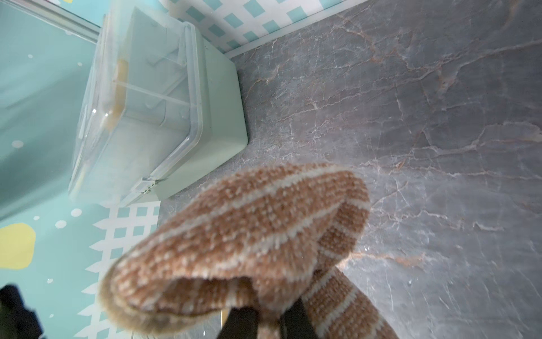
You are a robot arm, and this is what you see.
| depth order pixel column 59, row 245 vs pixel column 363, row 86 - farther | pixel column 59, row 245 |
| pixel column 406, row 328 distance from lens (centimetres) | 18.2 |
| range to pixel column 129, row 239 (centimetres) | 61.9 |
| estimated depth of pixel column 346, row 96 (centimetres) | 24.7 |
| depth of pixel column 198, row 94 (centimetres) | 28.0 |
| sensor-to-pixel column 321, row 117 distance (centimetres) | 26.8 |
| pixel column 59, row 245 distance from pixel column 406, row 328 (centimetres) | 75.6 |
